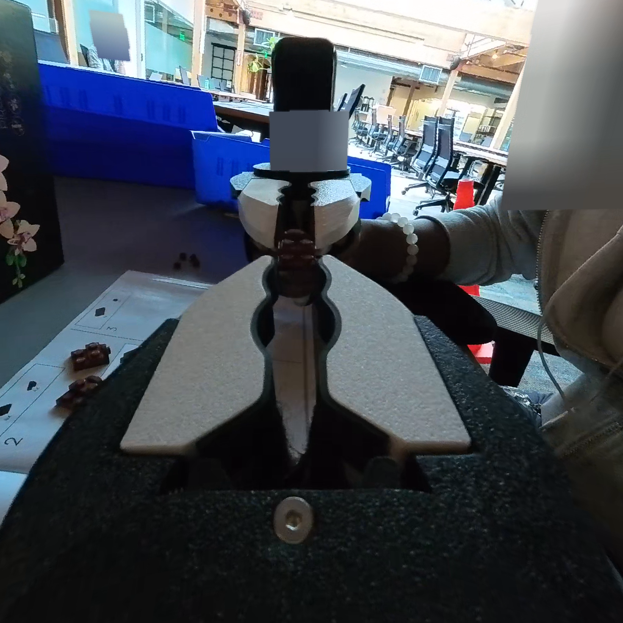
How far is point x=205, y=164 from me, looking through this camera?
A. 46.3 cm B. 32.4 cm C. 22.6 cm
A

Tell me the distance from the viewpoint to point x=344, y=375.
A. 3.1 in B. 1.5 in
A

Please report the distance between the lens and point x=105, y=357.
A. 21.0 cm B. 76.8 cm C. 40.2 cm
A

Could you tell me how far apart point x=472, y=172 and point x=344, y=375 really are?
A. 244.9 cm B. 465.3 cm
B

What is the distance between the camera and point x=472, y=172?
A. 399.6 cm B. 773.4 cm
A

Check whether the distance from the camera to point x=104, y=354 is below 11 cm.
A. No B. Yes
A

